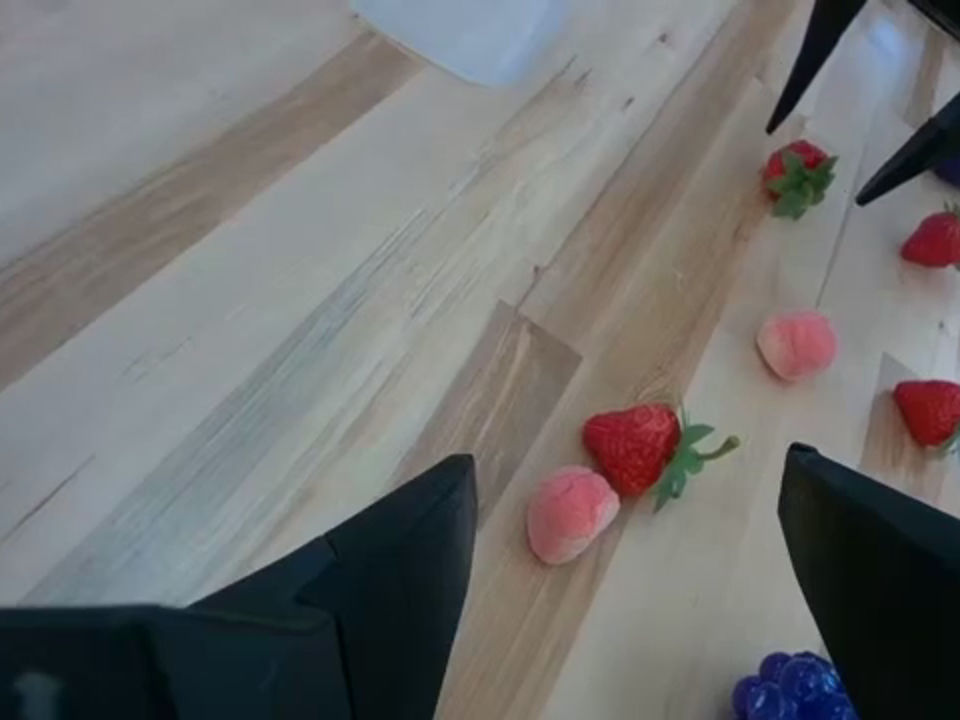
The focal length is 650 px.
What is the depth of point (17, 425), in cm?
17.2
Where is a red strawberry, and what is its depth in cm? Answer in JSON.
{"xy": [947, 241], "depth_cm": 36.6}
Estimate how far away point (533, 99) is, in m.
0.315
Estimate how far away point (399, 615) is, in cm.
7.1
